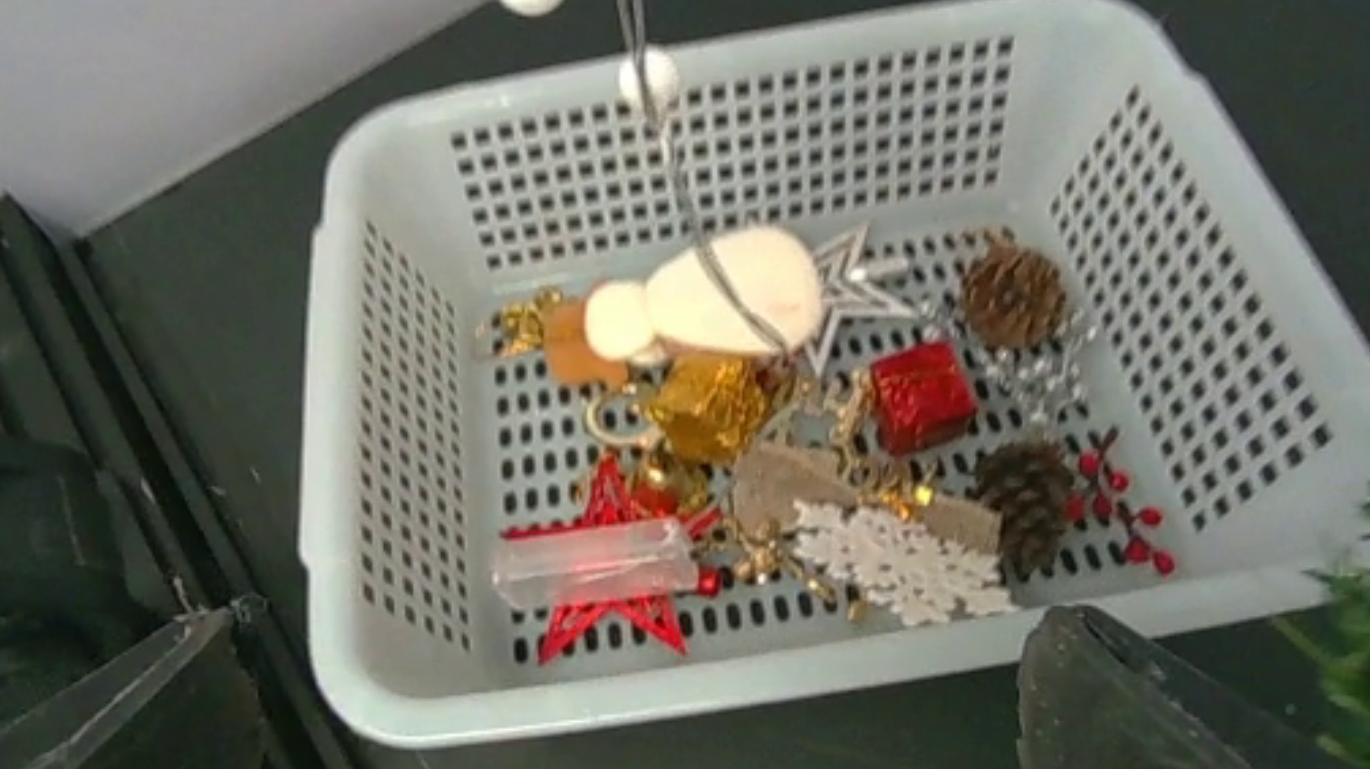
1. If the white snowflake is pushed straight away from the red star, which way does the white snowflake slide in the image, right or left?
a) right b) left
a
2. Which of the two gets the larger horizontal pixel coordinate, the white snowflake or the red star?
a) the red star b) the white snowflake
b
